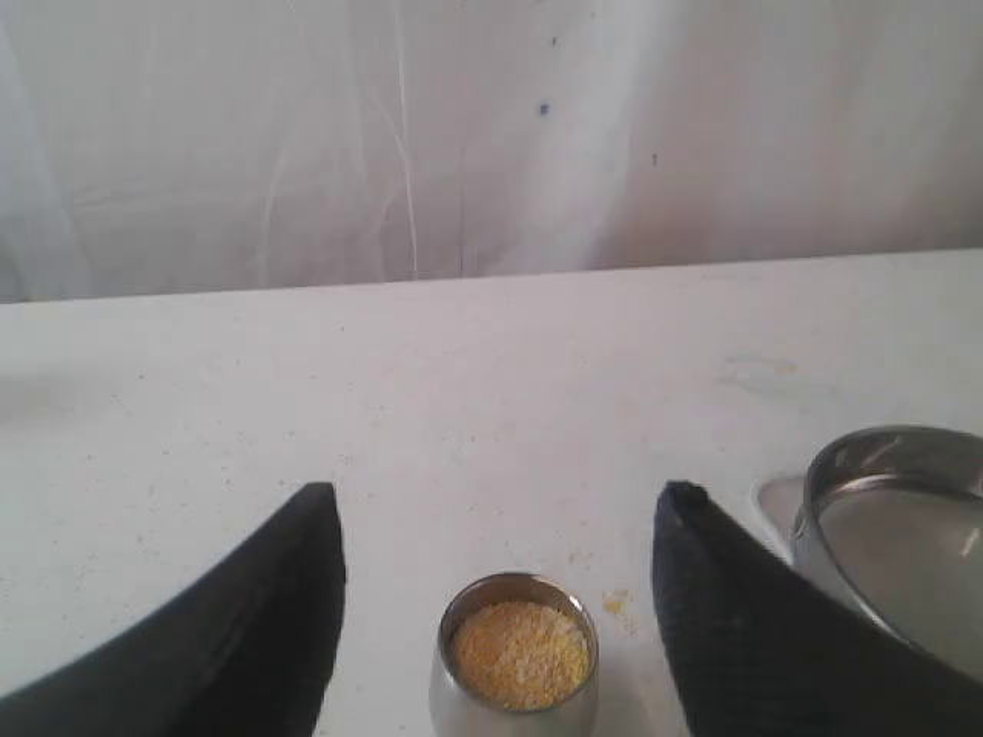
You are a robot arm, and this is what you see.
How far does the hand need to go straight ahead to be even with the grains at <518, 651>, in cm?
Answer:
About 15.1cm
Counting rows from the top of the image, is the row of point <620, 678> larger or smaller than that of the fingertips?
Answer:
Larger
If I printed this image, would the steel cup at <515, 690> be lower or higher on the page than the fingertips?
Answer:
Lower
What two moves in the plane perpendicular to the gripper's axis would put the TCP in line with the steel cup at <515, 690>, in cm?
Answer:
Right by 0.8cm / down by 16.7cm
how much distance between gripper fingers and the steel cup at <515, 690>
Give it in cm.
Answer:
About 21.5cm
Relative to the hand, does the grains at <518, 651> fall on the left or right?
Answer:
Right
